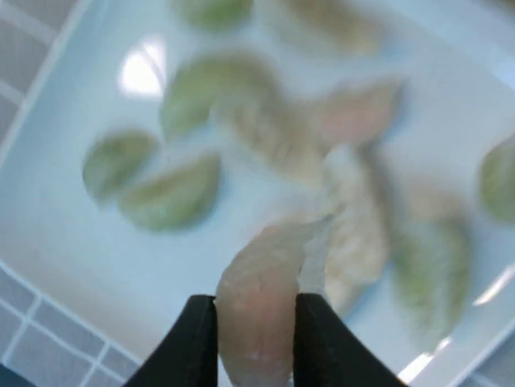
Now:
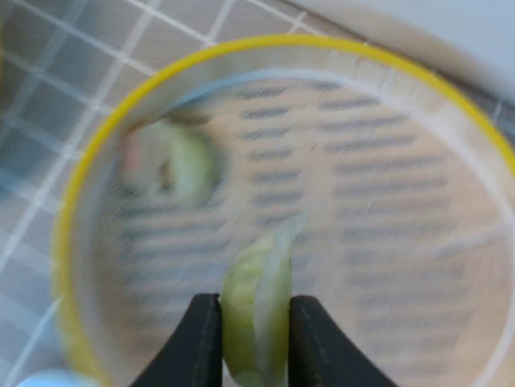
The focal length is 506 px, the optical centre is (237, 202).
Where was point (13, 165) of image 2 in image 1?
out of view
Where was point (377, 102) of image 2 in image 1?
out of view
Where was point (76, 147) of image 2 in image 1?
out of view
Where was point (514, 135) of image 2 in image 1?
out of view
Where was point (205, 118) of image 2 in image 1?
out of view
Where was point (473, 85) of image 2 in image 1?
out of view
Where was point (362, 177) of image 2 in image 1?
out of view
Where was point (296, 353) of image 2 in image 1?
on the gripper
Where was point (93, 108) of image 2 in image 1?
out of view
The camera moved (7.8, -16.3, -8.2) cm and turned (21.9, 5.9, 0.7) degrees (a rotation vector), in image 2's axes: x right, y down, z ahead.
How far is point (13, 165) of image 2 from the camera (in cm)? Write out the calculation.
Same point in image 1: out of view, so can't triangulate
Depth ≈ 36.2 cm
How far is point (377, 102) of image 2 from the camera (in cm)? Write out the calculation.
Same point in image 1: out of view, so can't triangulate
Depth ≈ 30.8 cm
